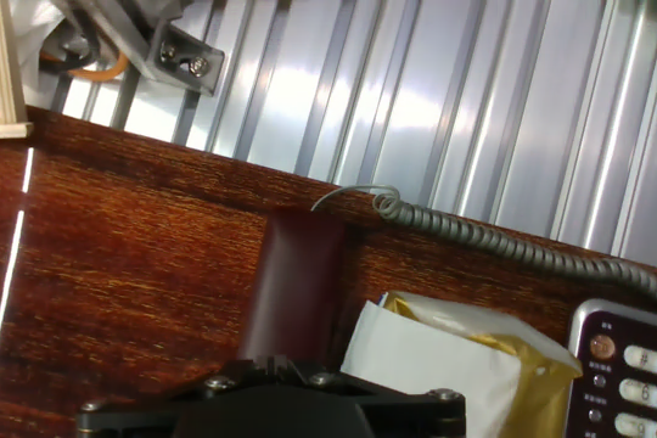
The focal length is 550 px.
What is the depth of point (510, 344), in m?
0.25
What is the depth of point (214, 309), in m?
0.33
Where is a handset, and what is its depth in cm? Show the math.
Pixel: (296, 292)
Endpoints: (254, 279), (340, 298)
Size in the image = √((340 - 254)² + (298 - 279)²) = 88 px
Physical size ≈ 5.0 cm
Distance from the camera = focal length · physical size / size in the image = 550 · 5.0 / 88 = 31.2 cm
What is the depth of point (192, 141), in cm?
34.3
